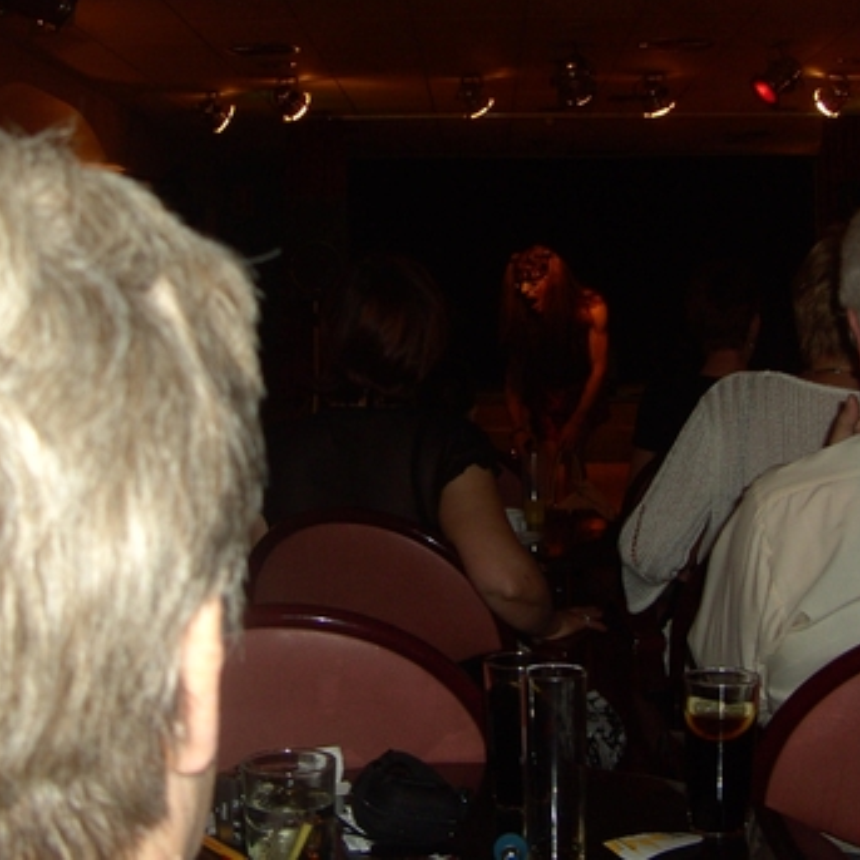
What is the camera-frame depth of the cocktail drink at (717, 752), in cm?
138.0
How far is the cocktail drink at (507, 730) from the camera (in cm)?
143.0
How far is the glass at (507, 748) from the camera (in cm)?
143.0
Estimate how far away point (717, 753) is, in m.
1.347
